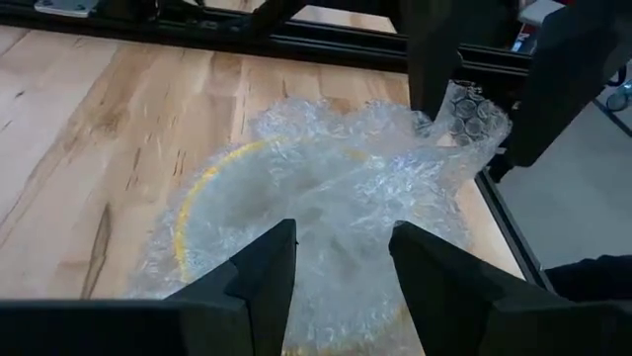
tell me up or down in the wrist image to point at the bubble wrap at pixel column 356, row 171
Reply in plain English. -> Nudge it up.
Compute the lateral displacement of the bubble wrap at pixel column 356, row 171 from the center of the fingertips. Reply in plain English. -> From here, 0.5 centimetres to the right.
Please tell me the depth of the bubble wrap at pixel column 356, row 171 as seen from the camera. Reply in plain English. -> The bubble wrap at pixel column 356, row 171 sits about 13.1 centimetres away.
